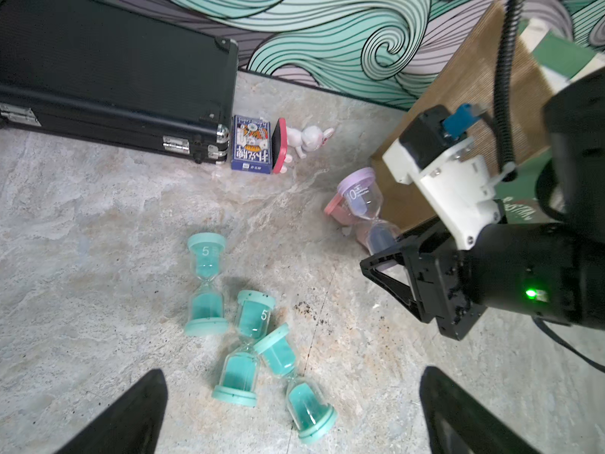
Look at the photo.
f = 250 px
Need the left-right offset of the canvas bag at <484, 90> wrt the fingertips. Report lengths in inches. 8.4in to the right
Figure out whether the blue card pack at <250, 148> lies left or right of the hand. left
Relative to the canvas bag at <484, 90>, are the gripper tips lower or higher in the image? lower
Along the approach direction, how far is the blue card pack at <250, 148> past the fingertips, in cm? 33.5cm
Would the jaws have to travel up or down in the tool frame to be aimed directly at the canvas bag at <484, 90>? up
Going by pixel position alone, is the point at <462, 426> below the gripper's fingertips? yes
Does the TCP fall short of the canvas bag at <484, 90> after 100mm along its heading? yes
